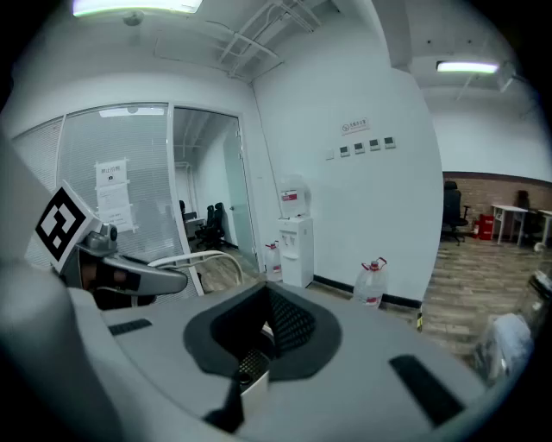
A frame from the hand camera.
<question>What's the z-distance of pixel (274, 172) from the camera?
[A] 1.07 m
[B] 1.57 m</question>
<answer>[B]</answer>
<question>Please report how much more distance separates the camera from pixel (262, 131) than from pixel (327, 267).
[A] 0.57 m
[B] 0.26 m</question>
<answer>[B]</answer>
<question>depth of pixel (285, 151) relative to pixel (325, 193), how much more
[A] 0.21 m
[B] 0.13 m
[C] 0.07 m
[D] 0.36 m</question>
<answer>[A]</answer>
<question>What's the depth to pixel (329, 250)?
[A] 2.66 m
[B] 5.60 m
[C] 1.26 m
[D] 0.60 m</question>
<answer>[C]</answer>
